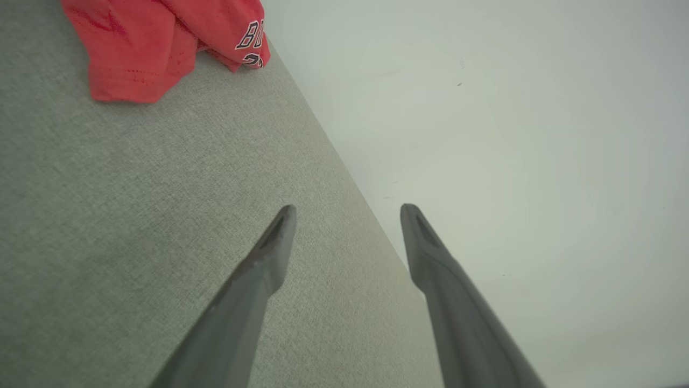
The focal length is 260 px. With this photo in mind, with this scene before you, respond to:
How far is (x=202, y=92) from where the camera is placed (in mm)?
204

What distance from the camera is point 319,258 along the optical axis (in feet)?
0.865

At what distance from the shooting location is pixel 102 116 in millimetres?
137

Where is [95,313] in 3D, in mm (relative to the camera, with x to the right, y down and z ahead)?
(-113, 49, 113)

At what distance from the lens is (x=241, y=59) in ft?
0.728

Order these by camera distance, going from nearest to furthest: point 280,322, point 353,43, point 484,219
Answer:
1. point 280,322
2. point 353,43
3. point 484,219

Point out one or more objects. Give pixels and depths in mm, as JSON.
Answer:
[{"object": "garment", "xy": [156, 42], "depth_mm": 147}]

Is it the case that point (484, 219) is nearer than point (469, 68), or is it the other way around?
point (469, 68)

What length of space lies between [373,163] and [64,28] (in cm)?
54.0

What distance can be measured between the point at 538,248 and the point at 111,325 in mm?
869

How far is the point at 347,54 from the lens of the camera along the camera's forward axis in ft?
1.673

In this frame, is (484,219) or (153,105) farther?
(484,219)

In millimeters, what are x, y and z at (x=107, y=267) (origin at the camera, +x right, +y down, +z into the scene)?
(-115, 30, 121)

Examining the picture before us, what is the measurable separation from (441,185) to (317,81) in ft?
1.214

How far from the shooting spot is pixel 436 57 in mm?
498

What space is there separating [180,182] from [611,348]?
1401 mm

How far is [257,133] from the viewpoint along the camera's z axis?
0.246 meters

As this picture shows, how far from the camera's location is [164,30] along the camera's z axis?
0.496ft
